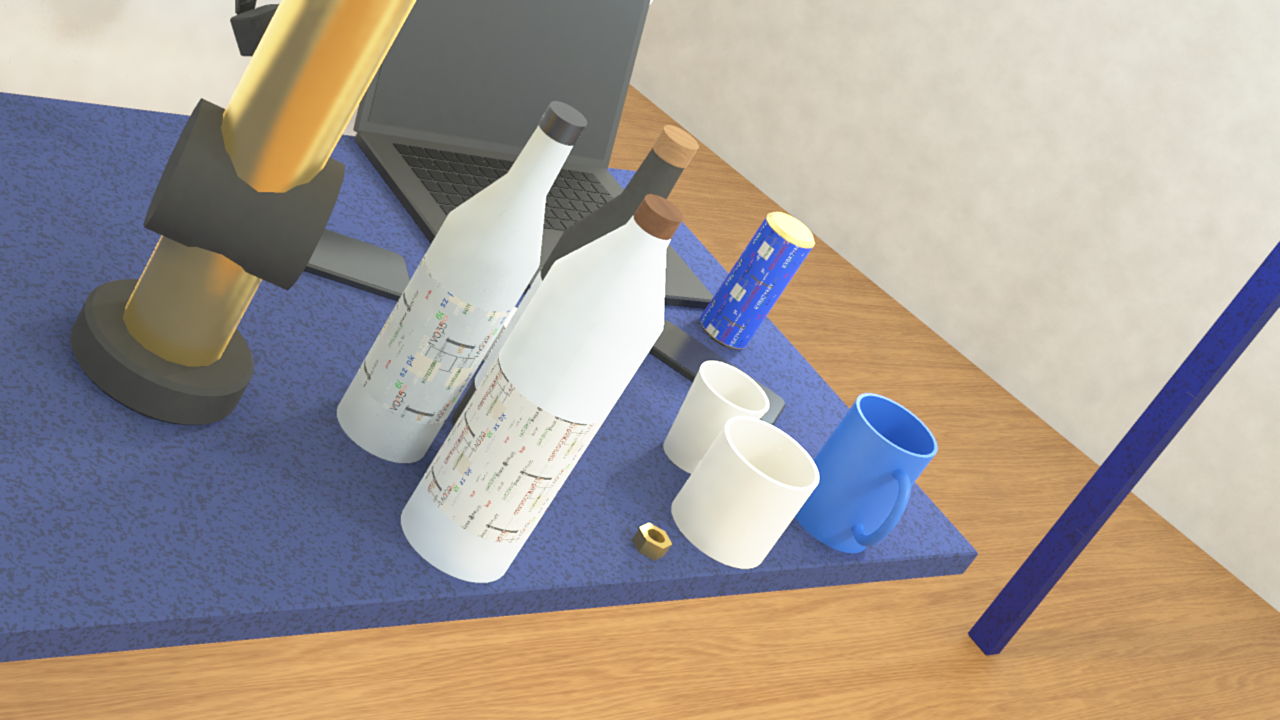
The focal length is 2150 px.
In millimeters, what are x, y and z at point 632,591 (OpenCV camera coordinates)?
(-6, 180, 1676)

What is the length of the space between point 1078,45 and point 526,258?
10.013ft

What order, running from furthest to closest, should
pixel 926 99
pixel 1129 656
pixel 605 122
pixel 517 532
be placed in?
pixel 926 99, pixel 1129 656, pixel 605 122, pixel 517 532

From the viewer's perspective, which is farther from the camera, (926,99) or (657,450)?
(926,99)

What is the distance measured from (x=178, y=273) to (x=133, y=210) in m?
0.259

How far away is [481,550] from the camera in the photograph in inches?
60.42

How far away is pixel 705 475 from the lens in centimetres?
174.7

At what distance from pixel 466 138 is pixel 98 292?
0.636 metres

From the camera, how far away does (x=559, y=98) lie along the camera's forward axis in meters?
2.172

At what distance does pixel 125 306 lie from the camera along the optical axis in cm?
153.7

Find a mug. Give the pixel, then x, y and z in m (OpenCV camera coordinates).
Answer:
[741, 496], at (0.081, 0.110, 1.725)

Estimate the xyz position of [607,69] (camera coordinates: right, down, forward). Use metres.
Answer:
(-0.033, -0.298, 2.204)

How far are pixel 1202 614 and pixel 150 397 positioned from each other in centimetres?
310.3

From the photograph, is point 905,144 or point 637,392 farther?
point 905,144

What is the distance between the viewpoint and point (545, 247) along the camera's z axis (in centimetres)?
202.3

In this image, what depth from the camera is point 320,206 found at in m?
1.457

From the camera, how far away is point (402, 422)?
160.2 centimetres

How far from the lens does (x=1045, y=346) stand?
14.891 feet
